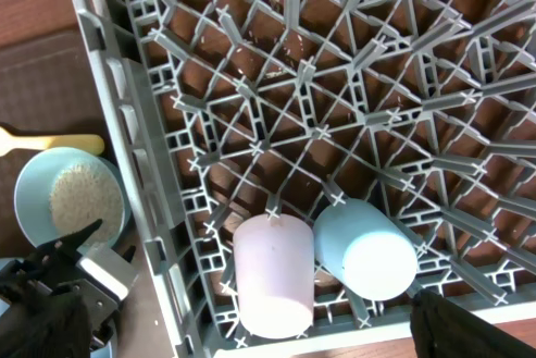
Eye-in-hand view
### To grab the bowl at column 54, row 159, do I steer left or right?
left

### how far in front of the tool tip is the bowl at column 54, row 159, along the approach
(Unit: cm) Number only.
27.0

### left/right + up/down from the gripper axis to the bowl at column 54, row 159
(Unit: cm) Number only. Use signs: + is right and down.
[-19.6, 4.6]

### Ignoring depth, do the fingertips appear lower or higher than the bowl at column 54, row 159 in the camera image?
lower

